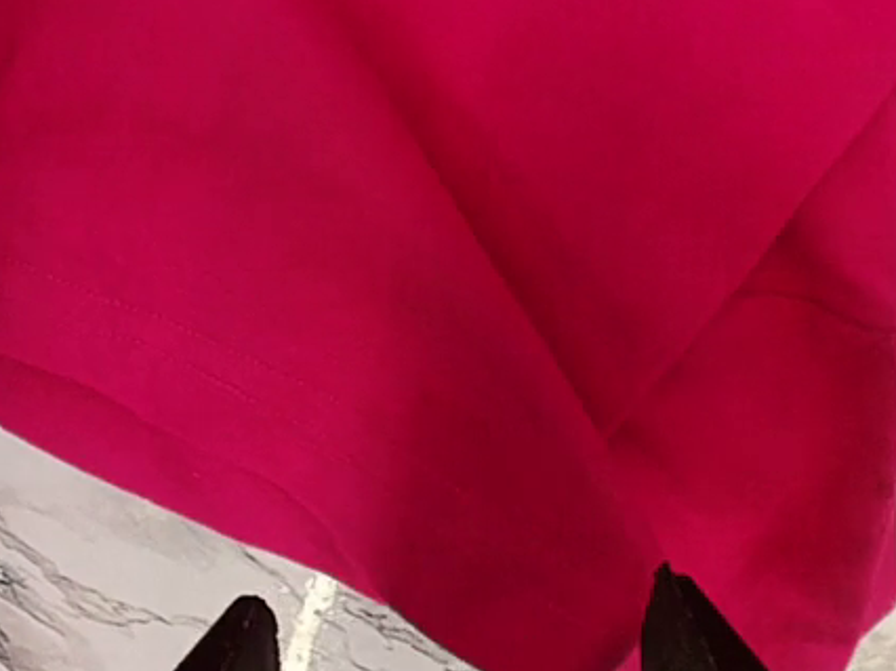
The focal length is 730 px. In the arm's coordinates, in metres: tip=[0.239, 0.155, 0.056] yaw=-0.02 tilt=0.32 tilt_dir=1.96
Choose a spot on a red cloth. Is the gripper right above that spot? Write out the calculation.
Red cloth: pixel (436, 173)
Going straight down, the gripper lands at: (468, 519)
Gap right in the image ≈ -0.006 m
Gap up in the image ≈ 0.062 m
Image right, in the arm's axes = (cos(yaw), sin(yaw)) = (cos(-0.02), sin(-0.02)) = (1.000, -0.020)
Image up, in the arm's axes = (-sin(yaw), cos(yaw)) = (0.020, 1.000)
Move = gap right * image right + gap up * image up = -0.006 * (1.000, -0.020) + 0.062 * (0.020, 1.000) = (-0.005, 0.062) m
Goal = tip + move = (0.239, 0.155) + (-0.005, 0.062) = (0.234, 0.217) m
Length of the move = sqrt((-0.005)^2 + 0.062^2) = 0.062 m
Lined up (within 0.02 m)? 0.062 >= 0.02, so no
